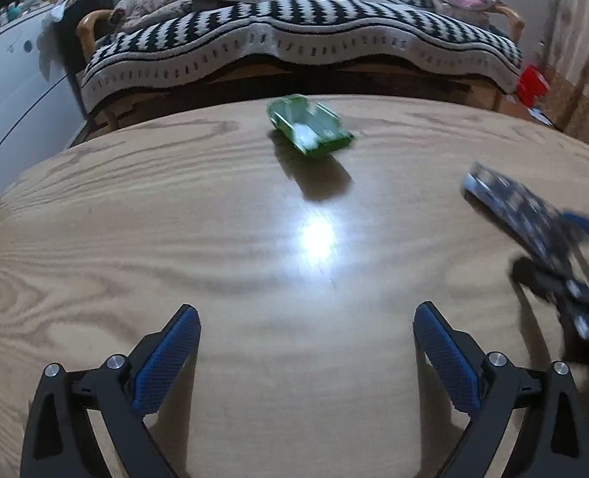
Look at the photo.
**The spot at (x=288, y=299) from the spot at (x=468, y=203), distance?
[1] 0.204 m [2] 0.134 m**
[2]

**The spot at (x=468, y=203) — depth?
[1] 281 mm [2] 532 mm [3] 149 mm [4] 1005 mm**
[3]

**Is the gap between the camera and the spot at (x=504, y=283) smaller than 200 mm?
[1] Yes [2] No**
[1]

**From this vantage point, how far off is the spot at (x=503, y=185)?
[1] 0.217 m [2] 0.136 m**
[2]

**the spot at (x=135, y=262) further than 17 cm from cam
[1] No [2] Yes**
[1]

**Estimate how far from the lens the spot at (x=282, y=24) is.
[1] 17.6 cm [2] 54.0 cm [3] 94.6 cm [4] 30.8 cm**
[2]

